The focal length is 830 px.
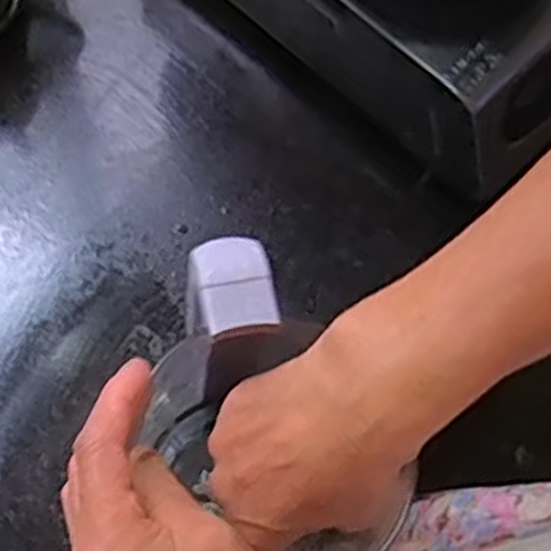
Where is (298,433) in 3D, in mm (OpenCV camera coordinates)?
(9, 61, 319)

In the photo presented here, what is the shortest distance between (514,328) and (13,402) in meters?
0.396

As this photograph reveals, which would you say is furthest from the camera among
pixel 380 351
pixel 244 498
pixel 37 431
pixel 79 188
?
pixel 79 188

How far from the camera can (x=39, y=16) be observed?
2.307 ft

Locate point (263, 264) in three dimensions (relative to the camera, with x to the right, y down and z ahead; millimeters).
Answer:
(-6, -4, 359)

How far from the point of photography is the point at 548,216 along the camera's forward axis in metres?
0.290

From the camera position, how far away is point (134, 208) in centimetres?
64.1

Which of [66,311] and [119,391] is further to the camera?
[66,311]

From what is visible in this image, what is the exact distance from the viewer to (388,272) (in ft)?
2.137

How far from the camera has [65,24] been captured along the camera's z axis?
0.716 m

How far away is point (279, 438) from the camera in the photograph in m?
0.328

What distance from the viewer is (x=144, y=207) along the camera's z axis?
2.105ft

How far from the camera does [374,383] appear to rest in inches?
11.98

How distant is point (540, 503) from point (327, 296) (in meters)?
0.213

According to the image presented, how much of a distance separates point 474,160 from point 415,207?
8.3 centimetres

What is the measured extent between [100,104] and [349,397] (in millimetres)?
439

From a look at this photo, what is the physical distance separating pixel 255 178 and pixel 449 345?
38.5 cm

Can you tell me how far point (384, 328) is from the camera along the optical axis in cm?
31.0

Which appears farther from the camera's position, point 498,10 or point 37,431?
point 498,10

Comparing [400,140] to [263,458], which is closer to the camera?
[263,458]

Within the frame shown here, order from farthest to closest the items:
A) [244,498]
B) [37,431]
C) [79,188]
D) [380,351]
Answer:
[79,188] → [37,431] → [244,498] → [380,351]

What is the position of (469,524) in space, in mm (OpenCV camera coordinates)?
(124, 160, 531)

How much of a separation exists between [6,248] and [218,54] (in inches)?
10.18
